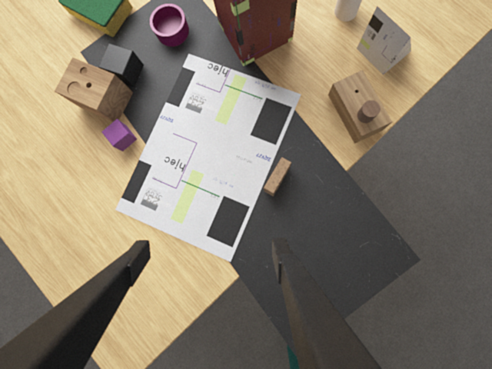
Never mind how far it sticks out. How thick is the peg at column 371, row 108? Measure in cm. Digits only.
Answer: 2.5
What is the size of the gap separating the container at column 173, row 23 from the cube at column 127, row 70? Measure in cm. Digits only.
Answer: 5.0
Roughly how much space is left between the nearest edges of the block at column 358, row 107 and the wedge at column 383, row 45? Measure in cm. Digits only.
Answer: 4.2
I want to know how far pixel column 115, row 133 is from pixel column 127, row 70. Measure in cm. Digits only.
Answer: 10.7
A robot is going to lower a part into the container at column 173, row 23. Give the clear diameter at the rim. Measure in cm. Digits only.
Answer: 5.2
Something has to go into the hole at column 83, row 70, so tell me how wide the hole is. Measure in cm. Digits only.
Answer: 1.2
